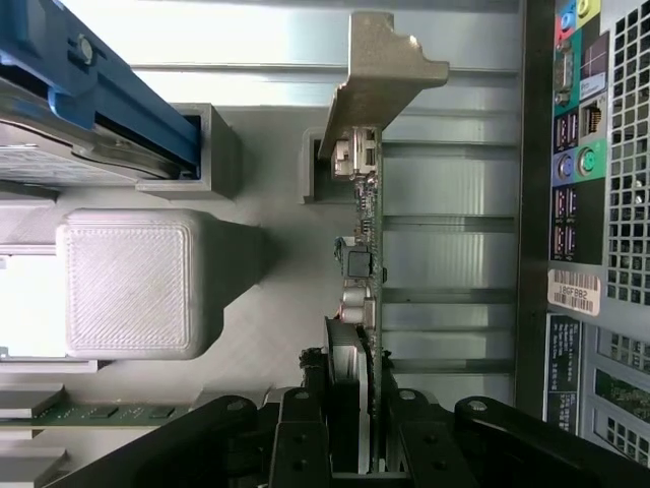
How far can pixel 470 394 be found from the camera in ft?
0.730

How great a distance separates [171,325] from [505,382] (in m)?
0.206

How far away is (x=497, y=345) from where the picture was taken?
221 millimetres

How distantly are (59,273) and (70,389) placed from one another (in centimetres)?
17.9

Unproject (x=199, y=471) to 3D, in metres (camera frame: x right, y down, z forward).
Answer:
(-0.028, 0.050, 0.090)

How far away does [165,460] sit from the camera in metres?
0.081

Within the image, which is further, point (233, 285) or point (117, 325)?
point (233, 285)

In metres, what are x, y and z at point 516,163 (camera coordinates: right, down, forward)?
(0.101, -0.045, 0.208)

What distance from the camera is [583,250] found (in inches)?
7.00

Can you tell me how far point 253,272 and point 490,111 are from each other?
15.2 cm

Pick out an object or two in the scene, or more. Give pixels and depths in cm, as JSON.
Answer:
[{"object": "silver bracket", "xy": [378, 76], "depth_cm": 9.0}, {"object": "gpu", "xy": [370, 254], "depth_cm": 13.5}]

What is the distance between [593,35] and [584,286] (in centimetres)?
11.0

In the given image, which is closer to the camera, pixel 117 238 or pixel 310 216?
pixel 117 238

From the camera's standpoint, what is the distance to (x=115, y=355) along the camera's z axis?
0.074 meters

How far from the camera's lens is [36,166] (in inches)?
5.49

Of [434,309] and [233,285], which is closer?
[233,285]

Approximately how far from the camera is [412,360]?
0.728ft

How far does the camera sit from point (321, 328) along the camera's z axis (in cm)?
21.6
